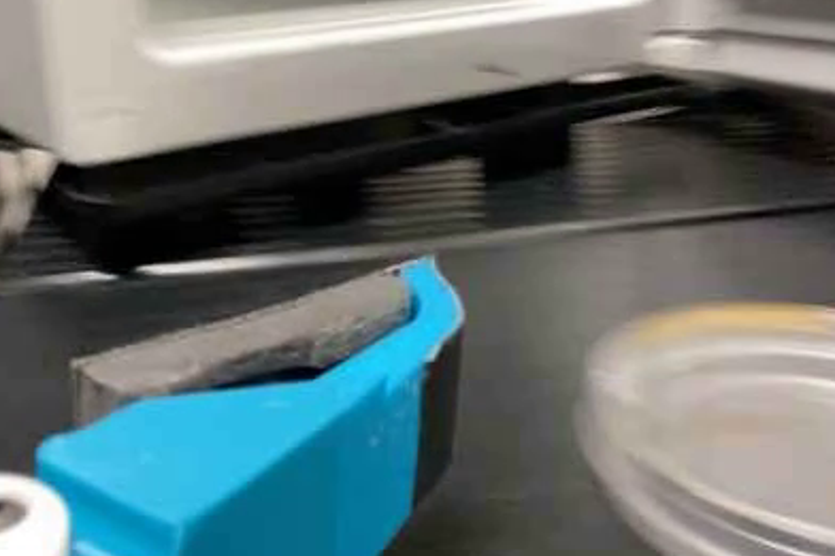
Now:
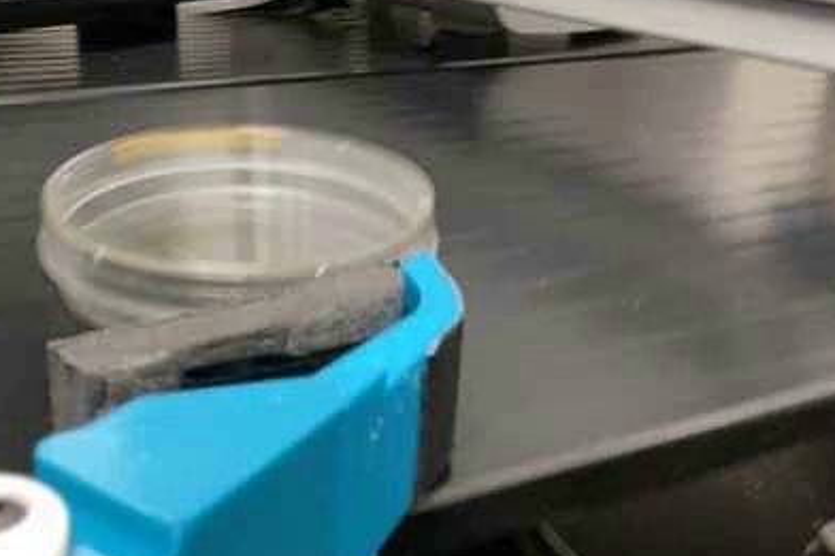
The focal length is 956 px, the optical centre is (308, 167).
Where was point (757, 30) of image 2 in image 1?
out of view
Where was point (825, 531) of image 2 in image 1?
out of view
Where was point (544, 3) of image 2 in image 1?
out of view
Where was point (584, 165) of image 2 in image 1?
out of view
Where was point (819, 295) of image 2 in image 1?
out of view
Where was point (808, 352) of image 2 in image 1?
out of view
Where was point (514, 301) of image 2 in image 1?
out of view
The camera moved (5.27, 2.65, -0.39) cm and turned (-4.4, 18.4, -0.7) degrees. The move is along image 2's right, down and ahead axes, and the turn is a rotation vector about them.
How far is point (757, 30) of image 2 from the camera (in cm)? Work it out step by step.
Same point in image 1: out of view, so can't triangulate
Depth by eye ≈ 31.8 cm
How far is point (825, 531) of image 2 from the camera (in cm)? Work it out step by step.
Same point in image 1: out of view, so can't triangulate
Depth by eye ≈ 35.7 cm
